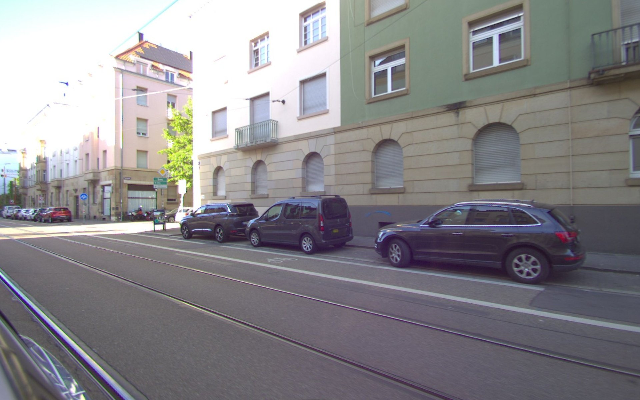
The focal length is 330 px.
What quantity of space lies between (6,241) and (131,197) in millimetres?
20394

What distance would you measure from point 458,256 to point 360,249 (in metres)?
3.93

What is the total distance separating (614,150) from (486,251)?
5.10 metres

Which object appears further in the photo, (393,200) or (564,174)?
(393,200)

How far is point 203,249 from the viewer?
37.7 ft

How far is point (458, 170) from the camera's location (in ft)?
37.2

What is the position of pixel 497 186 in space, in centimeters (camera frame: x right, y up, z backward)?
(576, 39, -1050)

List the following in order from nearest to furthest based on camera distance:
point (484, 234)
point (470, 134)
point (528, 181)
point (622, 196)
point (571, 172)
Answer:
point (484, 234)
point (622, 196)
point (571, 172)
point (528, 181)
point (470, 134)

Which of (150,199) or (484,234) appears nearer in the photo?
(484,234)

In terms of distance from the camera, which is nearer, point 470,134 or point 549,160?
point 549,160

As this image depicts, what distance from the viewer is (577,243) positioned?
624 centimetres

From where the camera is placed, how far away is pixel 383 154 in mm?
13555

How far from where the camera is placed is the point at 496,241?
22.7ft

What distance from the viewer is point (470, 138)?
11043 mm

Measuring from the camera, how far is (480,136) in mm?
11136

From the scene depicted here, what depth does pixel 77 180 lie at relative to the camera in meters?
41.1

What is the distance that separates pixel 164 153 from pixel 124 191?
5749 millimetres

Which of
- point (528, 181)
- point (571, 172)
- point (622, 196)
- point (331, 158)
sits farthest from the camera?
point (331, 158)

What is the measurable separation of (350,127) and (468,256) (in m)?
8.33

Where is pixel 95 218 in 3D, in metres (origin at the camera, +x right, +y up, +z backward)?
(-24.08, -2.04, -36.52)

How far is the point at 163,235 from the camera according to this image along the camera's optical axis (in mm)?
17518

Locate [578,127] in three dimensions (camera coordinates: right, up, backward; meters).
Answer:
(7.30, 1.92, -9.22)

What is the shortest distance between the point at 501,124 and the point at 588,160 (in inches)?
101
